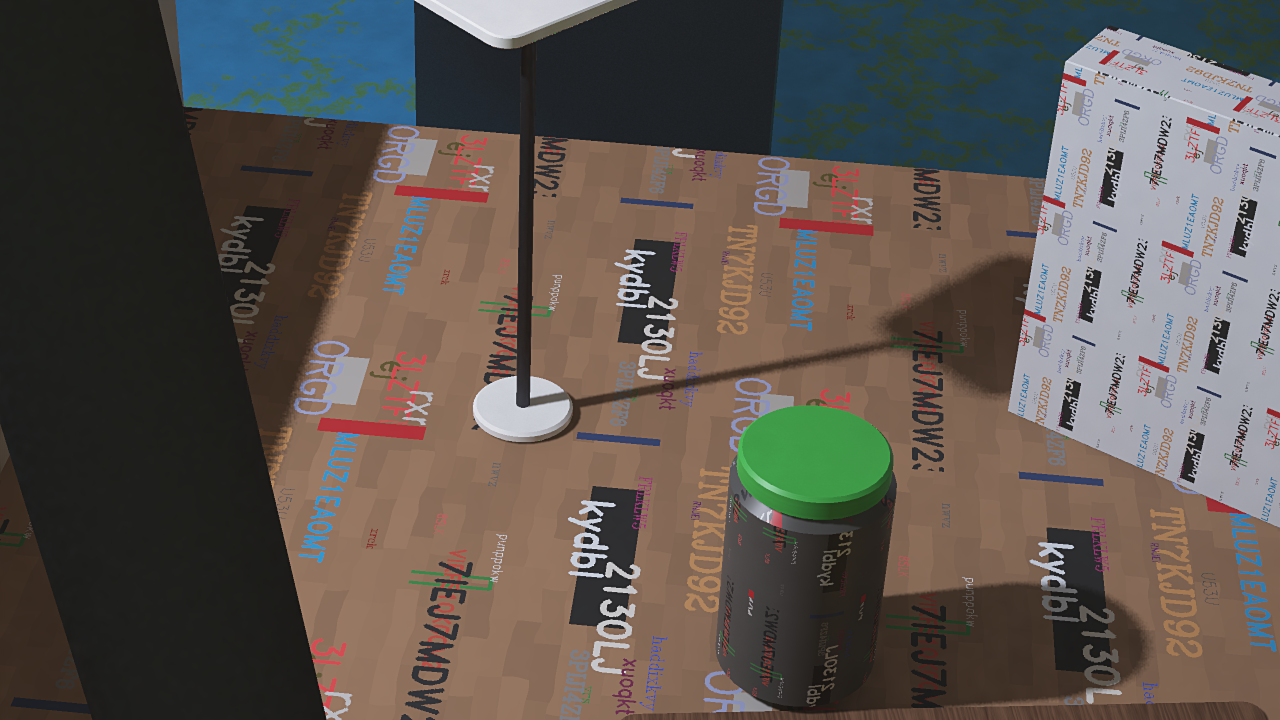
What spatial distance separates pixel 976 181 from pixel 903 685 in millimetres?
538

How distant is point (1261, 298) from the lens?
1.401 metres

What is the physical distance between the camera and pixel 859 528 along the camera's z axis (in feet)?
4.109

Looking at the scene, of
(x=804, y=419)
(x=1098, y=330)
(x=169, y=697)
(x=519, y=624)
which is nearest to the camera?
(x=169, y=697)

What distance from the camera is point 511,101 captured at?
2.523 meters

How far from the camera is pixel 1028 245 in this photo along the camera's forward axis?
171.1 centimetres

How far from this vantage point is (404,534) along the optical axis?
4.702 ft

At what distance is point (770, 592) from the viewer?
1278 millimetres

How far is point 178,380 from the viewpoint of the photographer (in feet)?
2.428

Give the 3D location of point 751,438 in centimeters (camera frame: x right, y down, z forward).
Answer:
(5.8, 4.1, 127.7)

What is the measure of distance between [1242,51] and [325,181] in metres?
1.943

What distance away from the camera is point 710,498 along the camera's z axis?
1.472 metres

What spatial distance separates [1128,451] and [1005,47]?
189.1cm

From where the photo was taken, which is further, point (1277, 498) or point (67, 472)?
point (1277, 498)

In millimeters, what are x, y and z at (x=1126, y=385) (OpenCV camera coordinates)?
(297, 16, 1488)

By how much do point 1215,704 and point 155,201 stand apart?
0.816m

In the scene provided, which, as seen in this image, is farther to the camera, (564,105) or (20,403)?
(564,105)

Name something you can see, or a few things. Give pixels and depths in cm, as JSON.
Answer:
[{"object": "jar", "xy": [805, 555], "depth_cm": 125.6}]
